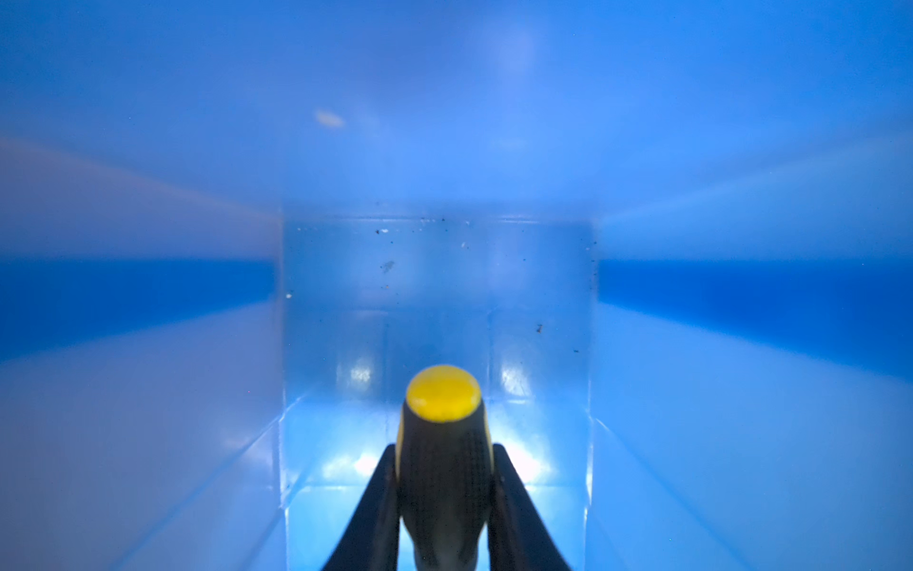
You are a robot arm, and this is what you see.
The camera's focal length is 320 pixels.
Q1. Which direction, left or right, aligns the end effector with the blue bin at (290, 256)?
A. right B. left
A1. B. left

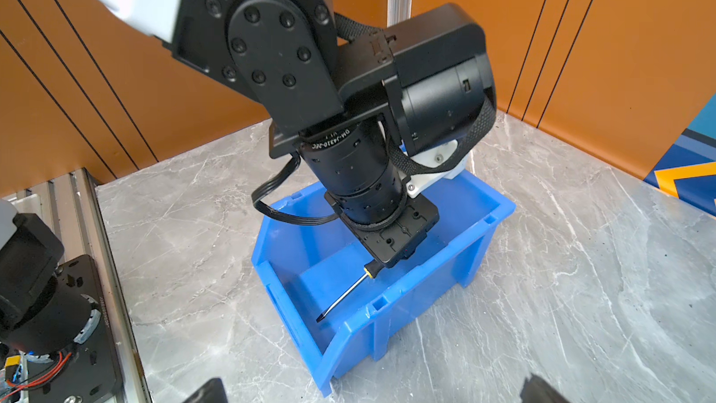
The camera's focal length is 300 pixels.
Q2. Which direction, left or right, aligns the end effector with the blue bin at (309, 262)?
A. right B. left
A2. B. left

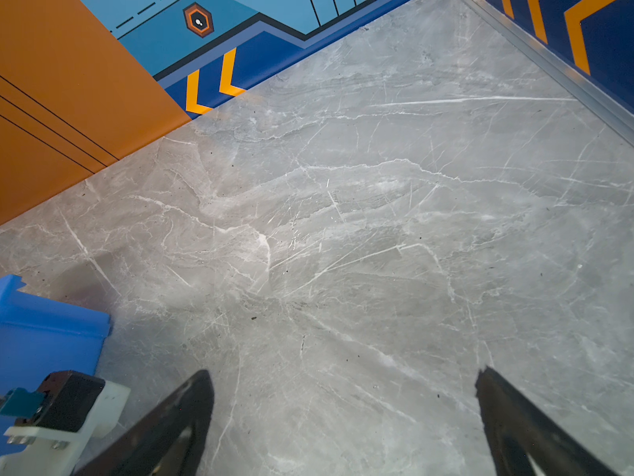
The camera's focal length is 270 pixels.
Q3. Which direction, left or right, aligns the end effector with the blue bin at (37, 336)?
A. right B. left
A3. B. left

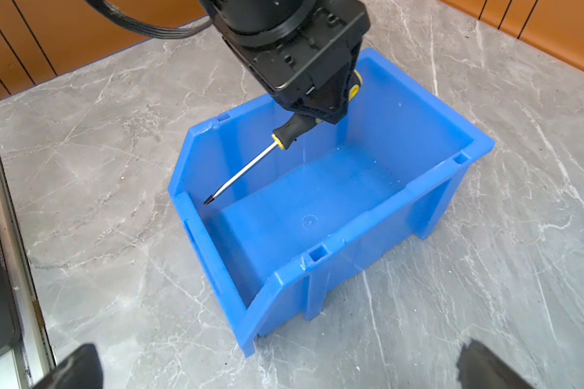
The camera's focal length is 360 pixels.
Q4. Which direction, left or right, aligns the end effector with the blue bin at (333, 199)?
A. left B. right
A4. B. right

